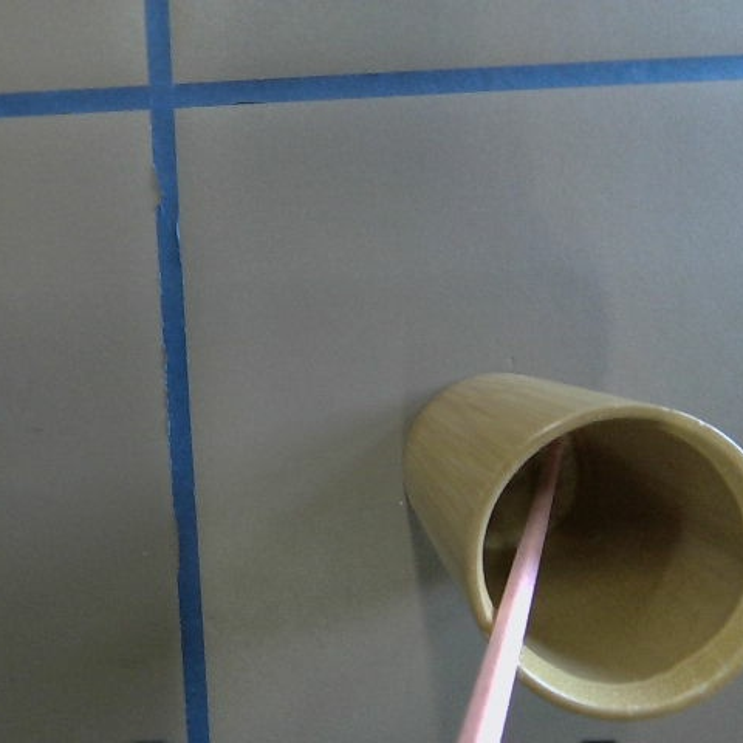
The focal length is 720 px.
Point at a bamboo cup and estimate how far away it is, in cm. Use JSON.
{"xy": [458, 465], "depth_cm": 21.5}
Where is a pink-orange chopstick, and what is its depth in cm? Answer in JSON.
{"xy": [523, 581], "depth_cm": 19.6}
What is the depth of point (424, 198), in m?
0.303
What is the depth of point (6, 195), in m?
0.301
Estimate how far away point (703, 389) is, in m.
0.309
